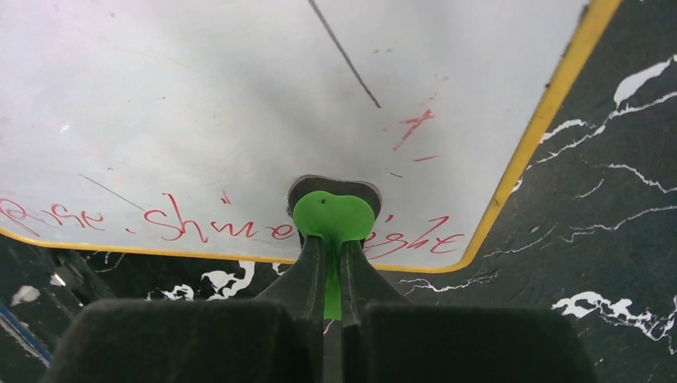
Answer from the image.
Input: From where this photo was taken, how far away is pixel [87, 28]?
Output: 10.0 centimeters
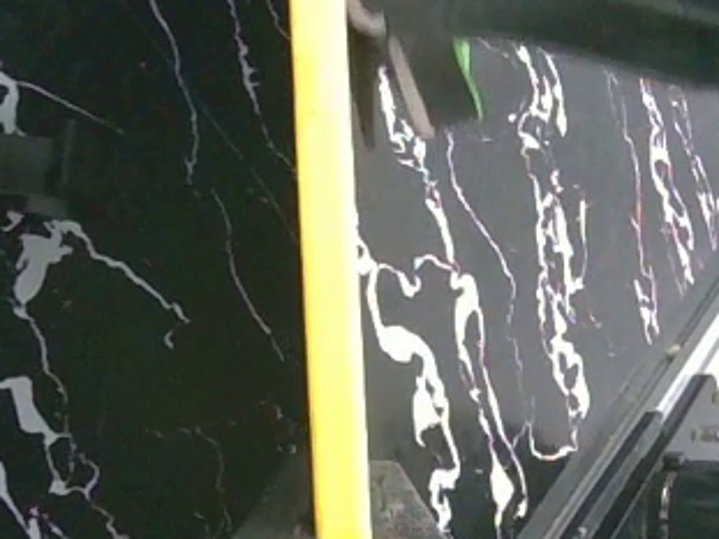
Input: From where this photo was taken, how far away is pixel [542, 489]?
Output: 41.8 centimeters
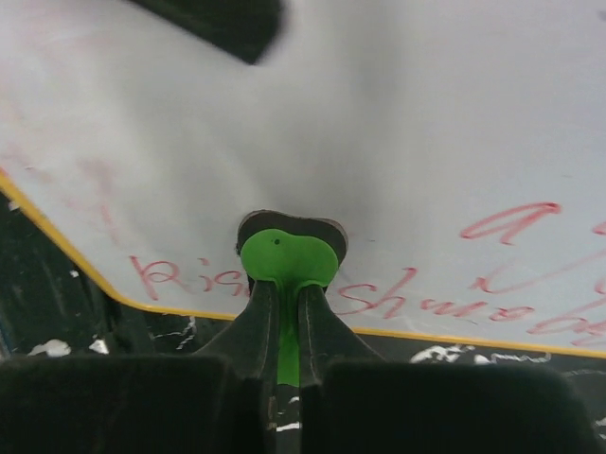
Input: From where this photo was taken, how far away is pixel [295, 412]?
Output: 23.6 centimeters
